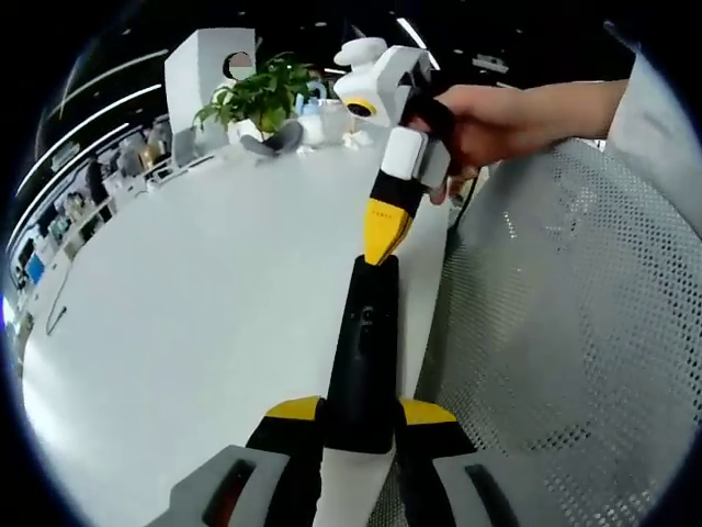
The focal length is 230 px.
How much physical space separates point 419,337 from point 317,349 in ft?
0.231

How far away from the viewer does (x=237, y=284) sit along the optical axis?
193 mm

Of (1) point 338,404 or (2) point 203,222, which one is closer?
(1) point 338,404

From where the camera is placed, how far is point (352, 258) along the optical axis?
0.215 metres

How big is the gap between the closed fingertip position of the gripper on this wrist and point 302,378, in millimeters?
38

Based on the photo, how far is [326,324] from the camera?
0.536ft

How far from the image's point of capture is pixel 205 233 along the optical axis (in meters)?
0.265

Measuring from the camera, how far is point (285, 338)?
6.09 inches

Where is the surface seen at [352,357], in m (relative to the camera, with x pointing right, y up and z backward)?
(-0.006, -0.041, -0.123)

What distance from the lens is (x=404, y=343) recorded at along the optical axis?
152 mm

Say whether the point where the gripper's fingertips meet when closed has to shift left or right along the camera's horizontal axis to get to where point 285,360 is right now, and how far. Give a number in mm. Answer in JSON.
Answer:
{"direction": "left", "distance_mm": 49}

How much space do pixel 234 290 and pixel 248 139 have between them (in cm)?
47.2

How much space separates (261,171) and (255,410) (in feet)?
1.585

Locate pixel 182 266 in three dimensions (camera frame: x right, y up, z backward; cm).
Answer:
(-21.8, 2.1, -21.7)

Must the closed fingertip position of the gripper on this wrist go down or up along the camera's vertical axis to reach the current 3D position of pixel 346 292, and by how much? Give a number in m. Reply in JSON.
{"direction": "up", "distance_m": 0.043}

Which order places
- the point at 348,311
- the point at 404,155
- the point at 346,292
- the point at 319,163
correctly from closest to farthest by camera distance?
the point at 404,155
the point at 348,311
the point at 346,292
the point at 319,163

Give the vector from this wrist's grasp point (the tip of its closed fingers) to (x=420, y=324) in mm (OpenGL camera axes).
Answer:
(44, 21, -39)

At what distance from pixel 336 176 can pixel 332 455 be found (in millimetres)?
392

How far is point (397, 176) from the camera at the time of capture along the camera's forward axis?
13.2 centimetres

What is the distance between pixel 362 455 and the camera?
101 millimetres

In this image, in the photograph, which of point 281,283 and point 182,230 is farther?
point 182,230

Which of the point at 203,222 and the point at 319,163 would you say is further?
the point at 319,163

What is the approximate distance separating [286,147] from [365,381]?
24.78 inches

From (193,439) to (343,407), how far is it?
11.0cm

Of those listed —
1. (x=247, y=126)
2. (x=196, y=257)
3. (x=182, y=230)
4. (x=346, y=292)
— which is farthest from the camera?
(x=247, y=126)

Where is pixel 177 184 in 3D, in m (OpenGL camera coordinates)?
(-0.589, 0.312, -0.507)

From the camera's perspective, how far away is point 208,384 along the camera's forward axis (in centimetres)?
12.5
